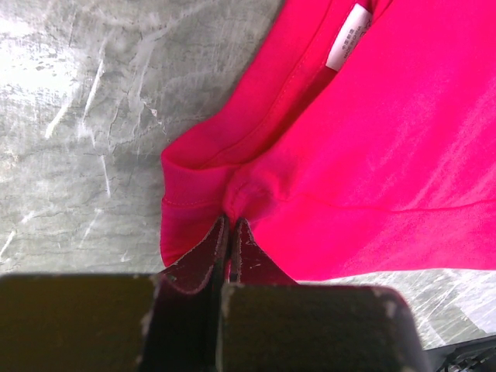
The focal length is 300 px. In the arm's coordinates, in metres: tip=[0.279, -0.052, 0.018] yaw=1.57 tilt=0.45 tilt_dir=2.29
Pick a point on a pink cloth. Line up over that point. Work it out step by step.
Pink cloth: pixel (357, 170)
Where the gripper would land: (230, 214)
Gap right in the picture ≈ 0.070 m
Gap up in the picture ≈ 0.016 m
Picture right, in the arm's axes = (cos(yaw), sin(yaw)) = (cos(1.57), sin(1.57)) = (0.001, 1.000)
Picture up, in the arm's axes = (-sin(yaw), cos(yaw)) = (-1.000, 0.001)
Move = gap right * picture right + gap up * picture up = 0.070 * (0.001, 1.000) + 0.016 * (-1.000, 0.001) = (-0.016, 0.070) m
Target = tip + move = (0.279, -0.052) + (-0.016, 0.070) = (0.263, 0.018) m
Length of the move = sqrt((-0.016)^2 + 0.070^2) = 0.072 m
Lined up already (within 0.02 m)? 0.072 >= 0.02, so no
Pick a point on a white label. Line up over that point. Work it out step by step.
White label: pixel (357, 23)
Where the gripper would land: (230, 214)
Gap right in the picture ≈ 0.054 m
Gap up in the picture ≈ 0.086 m
Picture right, in the arm's axes = (cos(yaw), sin(yaw)) = (cos(1.57), sin(1.57)) = (0.001, 1.000)
Picture up, in the arm's axes = (-sin(yaw), cos(yaw)) = (-1.000, 0.001)
Move = gap right * picture right + gap up * picture up = 0.054 * (0.001, 1.000) + 0.086 * (-1.000, 0.001) = (-0.086, 0.054) m
Target = tip + move = (0.279, -0.052) + (-0.086, 0.054) = (0.193, 0.002) m
Length of the move = sqrt((-0.086)^2 + 0.054^2) = 0.102 m
Lined up already (within 0.02 m)? 0.102 >= 0.02, so no
